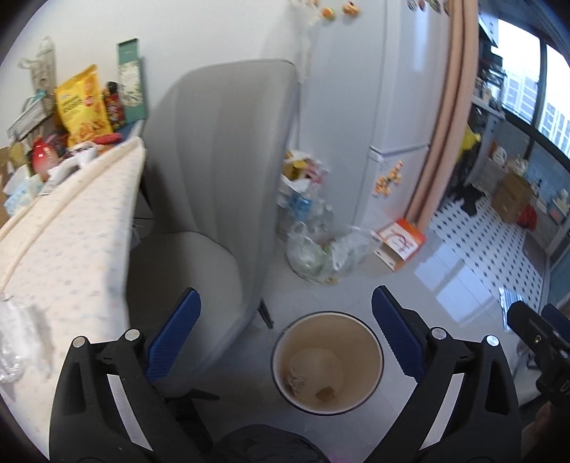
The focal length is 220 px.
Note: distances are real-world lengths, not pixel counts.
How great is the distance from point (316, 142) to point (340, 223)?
419 mm

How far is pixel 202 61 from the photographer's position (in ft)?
2.22

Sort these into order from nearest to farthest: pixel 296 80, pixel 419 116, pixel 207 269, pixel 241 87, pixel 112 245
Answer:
pixel 112 245 → pixel 296 80 → pixel 241 87 → pixel 207 269 → pixel 419 116

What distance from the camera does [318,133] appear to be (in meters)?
0.97

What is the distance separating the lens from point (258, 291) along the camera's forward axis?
17.88 inches

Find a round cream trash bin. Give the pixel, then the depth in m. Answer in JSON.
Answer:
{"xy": [371, 360], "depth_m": 0.421}

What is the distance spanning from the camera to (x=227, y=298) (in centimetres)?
47.4

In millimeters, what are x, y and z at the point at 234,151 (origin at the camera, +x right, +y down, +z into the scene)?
(-99, -150, 404)

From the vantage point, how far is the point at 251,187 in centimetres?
33.0

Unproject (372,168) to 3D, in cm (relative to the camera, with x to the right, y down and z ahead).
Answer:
(33.8, -22.7, 77.4)

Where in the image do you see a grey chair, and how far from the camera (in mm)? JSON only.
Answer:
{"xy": [221, 185], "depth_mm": 474}

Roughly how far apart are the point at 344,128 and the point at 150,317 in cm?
92.8

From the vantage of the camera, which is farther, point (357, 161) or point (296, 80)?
point (357, 161)

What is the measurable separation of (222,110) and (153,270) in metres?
0.44

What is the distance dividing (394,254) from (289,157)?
72.5cm

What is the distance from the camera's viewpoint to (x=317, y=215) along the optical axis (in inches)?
39.94

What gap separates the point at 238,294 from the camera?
0.48 meters

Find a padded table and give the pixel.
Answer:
(61, 249)

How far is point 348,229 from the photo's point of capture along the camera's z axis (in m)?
0.98

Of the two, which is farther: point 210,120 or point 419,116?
point 419,116

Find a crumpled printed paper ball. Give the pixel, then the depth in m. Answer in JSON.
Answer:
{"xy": [296, 379], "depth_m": 0.536}
